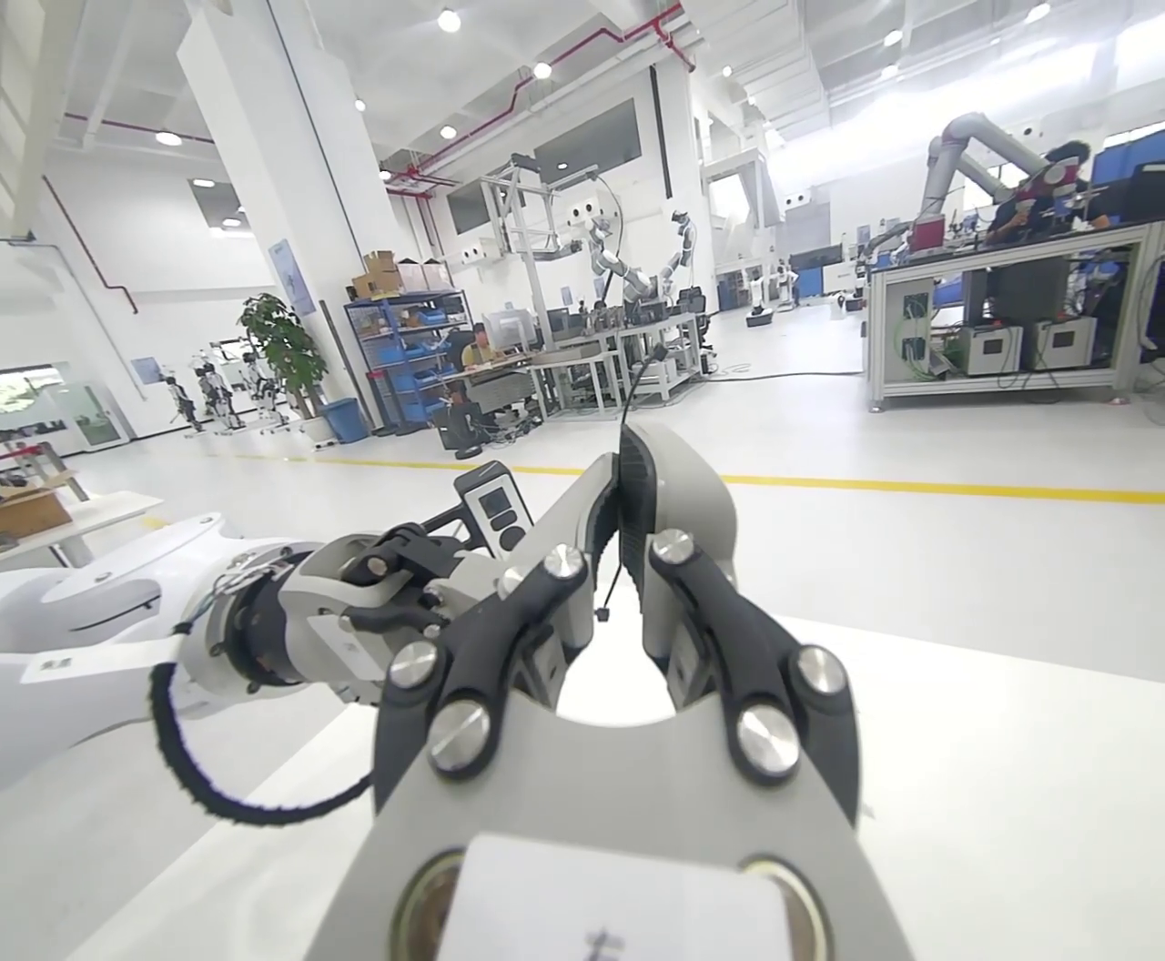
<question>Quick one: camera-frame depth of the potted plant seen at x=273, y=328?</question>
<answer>4066 mm.</answer>
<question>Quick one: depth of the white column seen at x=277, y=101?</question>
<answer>3508 mm.</answer>
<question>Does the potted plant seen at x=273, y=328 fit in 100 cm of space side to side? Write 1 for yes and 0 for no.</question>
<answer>1</answer>
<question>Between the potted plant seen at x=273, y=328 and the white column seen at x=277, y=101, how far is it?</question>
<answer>1955 mm.</answer>
